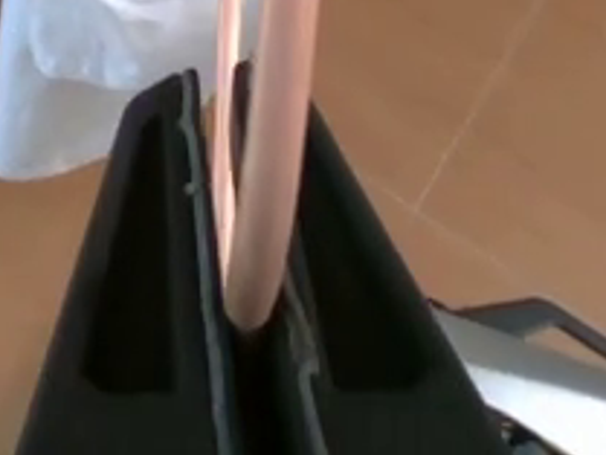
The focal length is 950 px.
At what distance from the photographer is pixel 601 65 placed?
148.7 cm

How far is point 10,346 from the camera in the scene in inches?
45.22

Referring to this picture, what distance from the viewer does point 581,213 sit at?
4.601ft

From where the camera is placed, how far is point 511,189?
1.394m

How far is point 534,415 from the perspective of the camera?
3.509 feet

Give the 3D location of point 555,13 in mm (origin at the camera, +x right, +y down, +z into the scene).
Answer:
(378, -332, 1505)

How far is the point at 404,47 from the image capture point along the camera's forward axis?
1436mm

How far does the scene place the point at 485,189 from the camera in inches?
54.59

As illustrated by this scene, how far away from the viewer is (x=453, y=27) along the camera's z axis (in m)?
1.463

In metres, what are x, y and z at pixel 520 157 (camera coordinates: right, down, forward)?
(0.301, -0.103, 1.411)

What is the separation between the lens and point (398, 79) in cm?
141.8
